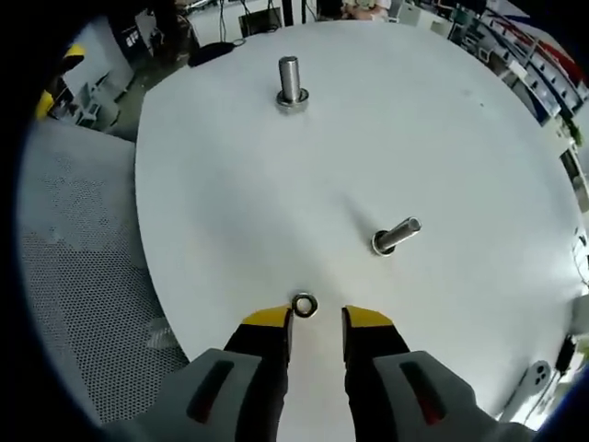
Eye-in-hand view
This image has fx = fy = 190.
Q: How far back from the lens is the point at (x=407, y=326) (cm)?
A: 12.8
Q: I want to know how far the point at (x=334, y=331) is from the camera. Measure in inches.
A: 5.1
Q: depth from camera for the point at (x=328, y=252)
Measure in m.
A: 0.149
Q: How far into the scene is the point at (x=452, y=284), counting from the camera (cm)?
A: 13.6
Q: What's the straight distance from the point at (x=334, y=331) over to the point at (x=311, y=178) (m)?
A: 0.128
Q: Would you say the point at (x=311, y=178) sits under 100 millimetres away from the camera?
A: No
